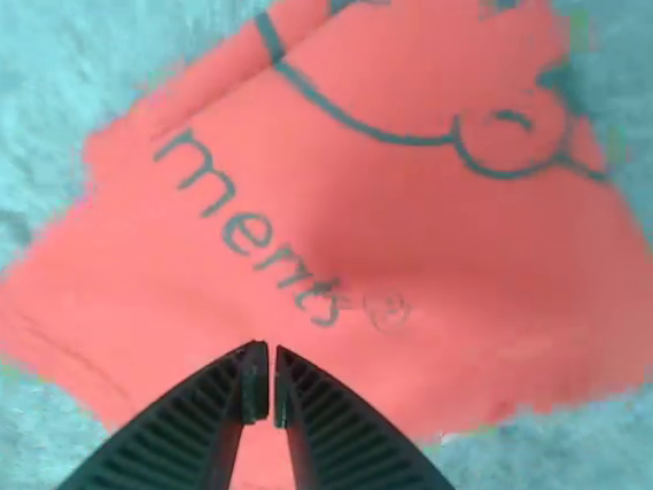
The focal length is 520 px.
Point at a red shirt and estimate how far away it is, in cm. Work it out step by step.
Pixel: (387, 203)
Opposite edges: (61, 219), (632, 219)
Size in pixels = 632 − 61 = 571 px
Actual size ≈ 17.9 cm
Depth = focal length × actual size ÷ size in pixels = 520 × 17.9 ÷ 571 = 16.3 cm
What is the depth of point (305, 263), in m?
0.169
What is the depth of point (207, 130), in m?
0.150
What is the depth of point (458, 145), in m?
0.151
